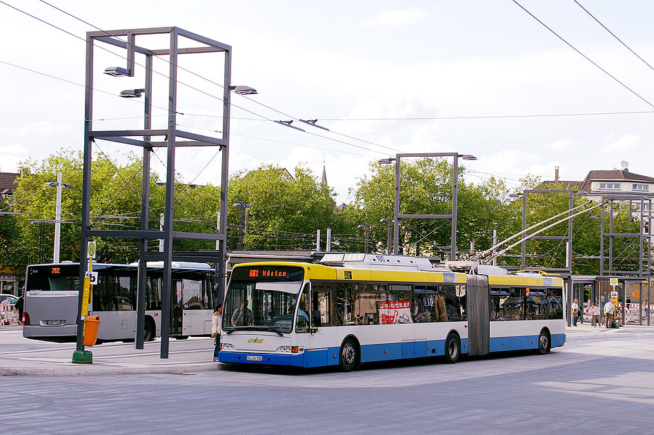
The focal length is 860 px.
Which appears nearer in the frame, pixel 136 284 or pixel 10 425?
pixel 10 425

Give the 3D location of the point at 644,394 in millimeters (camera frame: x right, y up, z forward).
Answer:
(6396, -3563, 17234)

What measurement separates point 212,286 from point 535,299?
1164 cm

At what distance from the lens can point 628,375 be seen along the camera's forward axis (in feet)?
72.1

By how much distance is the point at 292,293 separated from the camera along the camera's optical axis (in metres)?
19.4

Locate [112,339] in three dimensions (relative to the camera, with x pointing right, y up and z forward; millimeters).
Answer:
(-6952, -3952, 27781)

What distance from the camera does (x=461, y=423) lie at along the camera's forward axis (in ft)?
39.6

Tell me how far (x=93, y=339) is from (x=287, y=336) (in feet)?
17.8

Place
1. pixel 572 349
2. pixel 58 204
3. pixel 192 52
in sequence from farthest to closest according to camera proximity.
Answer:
pixel 58 204 > pixel 572 349 > pixel 192 52

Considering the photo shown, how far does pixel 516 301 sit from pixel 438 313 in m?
4.77

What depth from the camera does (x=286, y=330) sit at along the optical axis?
1908cm

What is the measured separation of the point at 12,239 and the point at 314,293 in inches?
1994

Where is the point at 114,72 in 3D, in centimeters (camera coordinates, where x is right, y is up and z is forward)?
(-515, 350, 2072)

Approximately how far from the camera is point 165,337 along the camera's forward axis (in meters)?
20.6

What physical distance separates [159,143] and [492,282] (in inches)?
444

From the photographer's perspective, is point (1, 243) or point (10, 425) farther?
point (1, 243)

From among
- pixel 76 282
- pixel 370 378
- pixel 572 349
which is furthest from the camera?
pixel 572 349

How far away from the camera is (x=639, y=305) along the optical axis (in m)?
56.3

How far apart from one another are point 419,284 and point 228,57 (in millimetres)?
8054

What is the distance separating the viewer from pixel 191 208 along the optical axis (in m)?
78.9

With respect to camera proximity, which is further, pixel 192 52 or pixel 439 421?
pixel 192 52

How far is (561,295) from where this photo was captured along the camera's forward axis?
30.8 m

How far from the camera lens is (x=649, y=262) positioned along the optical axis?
181ft
